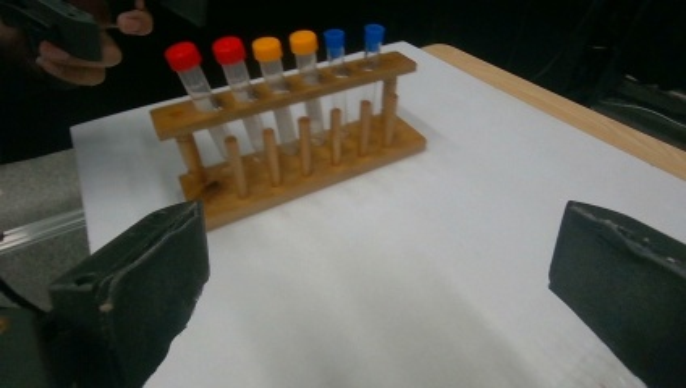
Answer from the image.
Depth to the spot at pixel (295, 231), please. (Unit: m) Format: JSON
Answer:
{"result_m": 0.295}
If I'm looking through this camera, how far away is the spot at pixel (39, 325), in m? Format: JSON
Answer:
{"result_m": 0.051}
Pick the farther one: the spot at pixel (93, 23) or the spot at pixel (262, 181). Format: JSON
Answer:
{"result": "spot at pixel (262, 181)"}
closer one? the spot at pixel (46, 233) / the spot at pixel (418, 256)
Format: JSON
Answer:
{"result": "spot at pixel (418, 256)"}
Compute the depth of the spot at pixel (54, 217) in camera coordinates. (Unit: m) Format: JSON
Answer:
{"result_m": 1.152}
